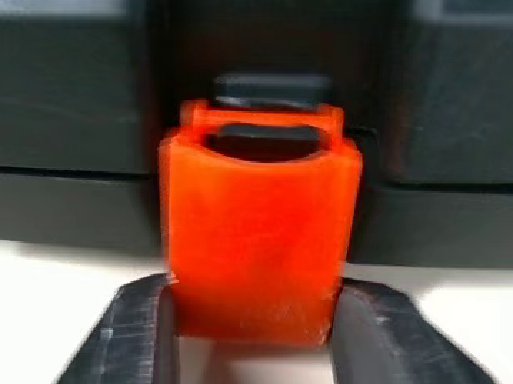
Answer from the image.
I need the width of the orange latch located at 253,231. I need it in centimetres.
Around 2.9 cm

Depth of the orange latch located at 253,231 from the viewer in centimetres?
Around 8.4 cm

